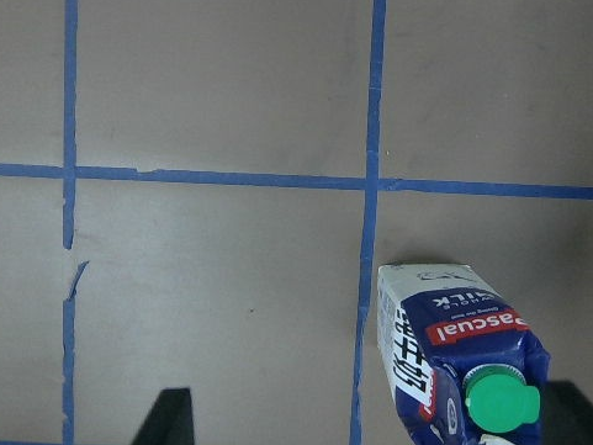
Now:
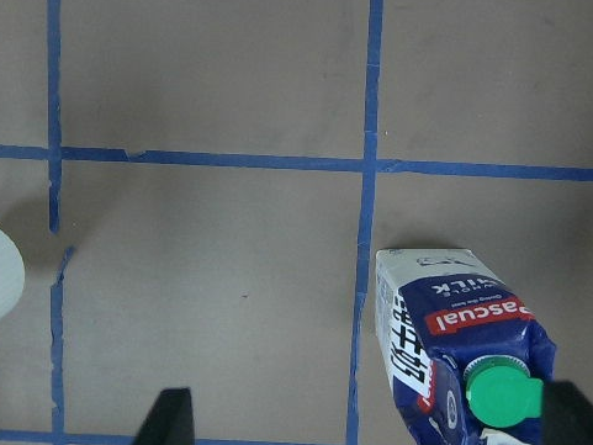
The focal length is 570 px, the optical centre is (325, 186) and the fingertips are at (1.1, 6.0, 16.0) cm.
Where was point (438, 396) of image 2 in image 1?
[439, 404]
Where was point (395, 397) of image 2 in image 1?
[397, 406]
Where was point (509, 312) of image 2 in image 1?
[506, 323]
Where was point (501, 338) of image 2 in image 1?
[498, 348]
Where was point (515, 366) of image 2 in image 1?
[512, 374]
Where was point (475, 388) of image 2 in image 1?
[474, 396]
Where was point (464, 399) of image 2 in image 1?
[464, 406]
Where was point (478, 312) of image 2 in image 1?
[477, 323]
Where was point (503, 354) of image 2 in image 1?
[500, 363]
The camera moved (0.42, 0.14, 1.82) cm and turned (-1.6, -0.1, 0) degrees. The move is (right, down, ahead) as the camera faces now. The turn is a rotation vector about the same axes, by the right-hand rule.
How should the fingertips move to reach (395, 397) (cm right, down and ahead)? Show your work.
Match in image 1: (397, 406)
Lens distortion: small
With the camera's turn undone = (397, 406) rotated by (1.6, 0.1, 0) degrees = (397, 388)
Parallax in y = 388 - 397 = -9 px, too small to triangulate
Estimated depth ≈ 35.1 cm
Right of the camera = (x - centre x) × depth / focal length = (395 - 325) × 35.1 / 570 = 4.3 cm
Down from the camera = (y - centre y) × depth / focal length = (397 - 186) × 35.1 / 570 = 13.0 cm
Offset = (right, down, depth) - fingertips = (4.3, 13.0, 35.1) - (1.1, 6.0, 16.0) = (3.2, 7.0, 19.1) cm
Would the fingertips close on that exact spot? no
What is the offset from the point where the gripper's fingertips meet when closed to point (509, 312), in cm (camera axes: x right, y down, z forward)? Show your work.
Match in image 1: (506, 323)
Lens distortion: small
With the camera's turn undone = (506, 323) rotated by (1.6, 0.1, 0) degrees = (506, 306)
Parallax in y = 306 - 312 = -6 px, too small to triangulate
Estimated depth ≈ 28.9 cm
Right of the camera = (x - centre x) × depth / focal length = (509 - 325) × 28.9 / 570 = 9.3 cm
Down from the camera = (y - centre y) × depth / focal length = (312 - 186) × 28.9 / 570 = 6.4 cm
Offset = (right, down, depth) - fingertips = (9.3, 6.4, 28.9) - (1.1, 6.0, 16.0) = (8.2, 0.4, 12.9) cm
Would the fingertips close on that exact spot? no
